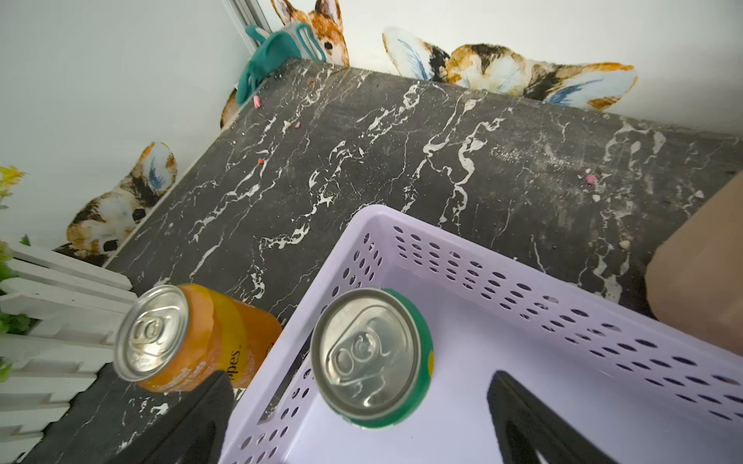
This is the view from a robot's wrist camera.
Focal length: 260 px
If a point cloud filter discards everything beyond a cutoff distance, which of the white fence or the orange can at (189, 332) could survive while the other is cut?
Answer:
the orange can
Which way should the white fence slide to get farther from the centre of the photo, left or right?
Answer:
left
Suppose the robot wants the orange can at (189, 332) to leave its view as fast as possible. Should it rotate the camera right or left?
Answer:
right
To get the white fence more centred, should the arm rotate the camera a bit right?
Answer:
no
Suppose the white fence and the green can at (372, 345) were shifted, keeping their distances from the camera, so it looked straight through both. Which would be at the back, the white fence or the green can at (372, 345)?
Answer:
the white fence
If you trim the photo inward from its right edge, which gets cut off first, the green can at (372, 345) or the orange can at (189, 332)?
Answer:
the green can
